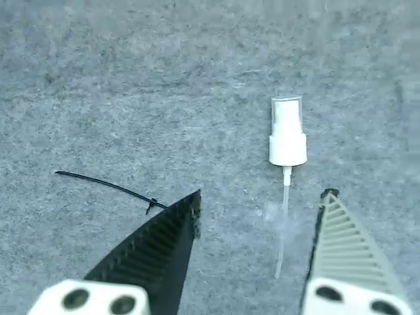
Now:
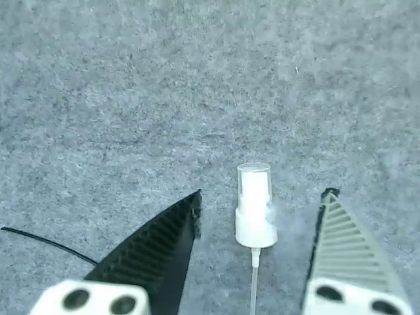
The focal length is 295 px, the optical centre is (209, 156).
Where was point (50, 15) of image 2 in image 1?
out of view
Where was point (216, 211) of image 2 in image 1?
[250, 142]
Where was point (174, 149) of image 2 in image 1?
[212, 88]
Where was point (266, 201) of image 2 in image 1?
[298, 125]
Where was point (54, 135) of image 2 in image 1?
[102, 83]
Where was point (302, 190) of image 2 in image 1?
[326, 117]
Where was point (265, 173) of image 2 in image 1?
[297, 101]
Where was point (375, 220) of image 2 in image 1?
[390, 141]
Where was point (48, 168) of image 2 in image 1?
[97, 114]
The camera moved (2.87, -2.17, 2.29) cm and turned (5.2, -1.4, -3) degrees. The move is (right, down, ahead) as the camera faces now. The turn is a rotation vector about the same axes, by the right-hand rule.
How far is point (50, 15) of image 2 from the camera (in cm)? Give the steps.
Match in image 1: out of view, so can't triangulate
Estimated depth ≈ 16.1 cm
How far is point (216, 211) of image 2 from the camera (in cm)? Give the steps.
Match in image 1: (250, 142)
Lens distortion: small
Corrected for the turn = (250, 142) rotated by (-5.2, 1.4, 3) degrees = (257, 171)
Parallax in x = 257 - 216 = 41 px
Pixels from centre = 257 - 209 = 48 px
Depth = (focal length * move right - pixels from centre * move ahead) / parallax = (295 * 2.87 - 48 * 2.29) / 41 = (846.65 - 109.92) / 41 = 736.73 / 41 = 18.0 cm
